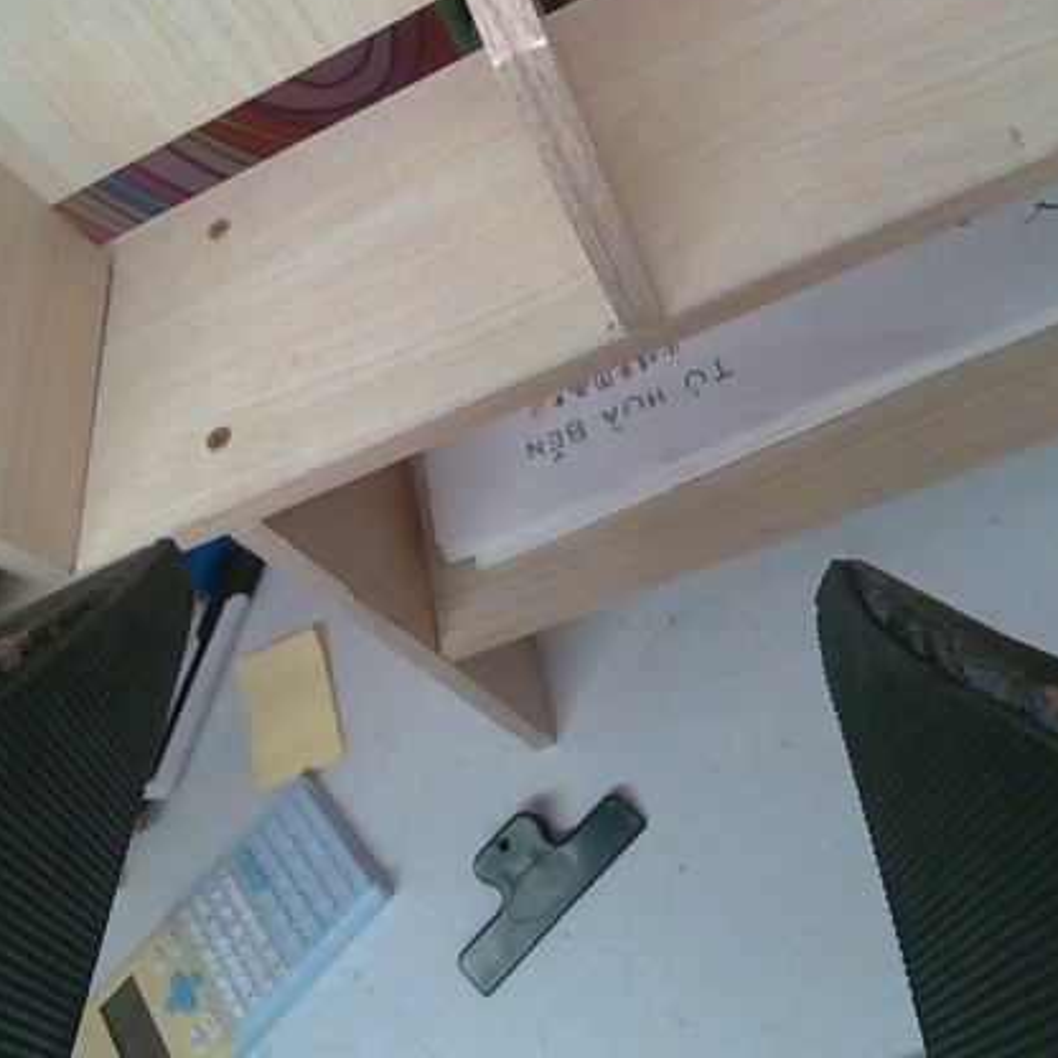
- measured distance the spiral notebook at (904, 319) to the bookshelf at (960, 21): 11.3 centimetres.
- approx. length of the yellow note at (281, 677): 7.4 centimetres.
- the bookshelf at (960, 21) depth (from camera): 26.5 centimetres.
